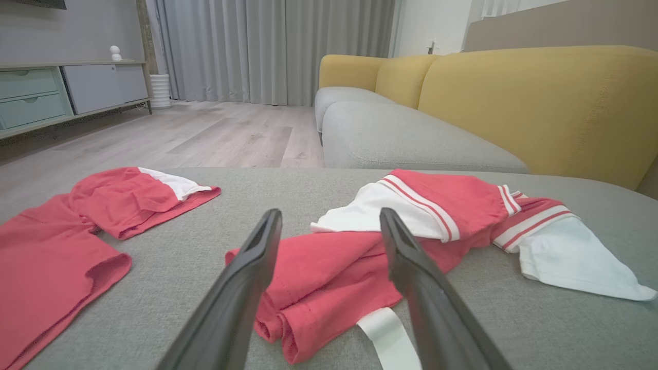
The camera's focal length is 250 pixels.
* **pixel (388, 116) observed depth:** 1.100 m
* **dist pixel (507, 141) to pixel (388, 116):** 0.460 m
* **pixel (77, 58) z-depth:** 1.963 m
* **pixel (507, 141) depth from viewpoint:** 0.875 m
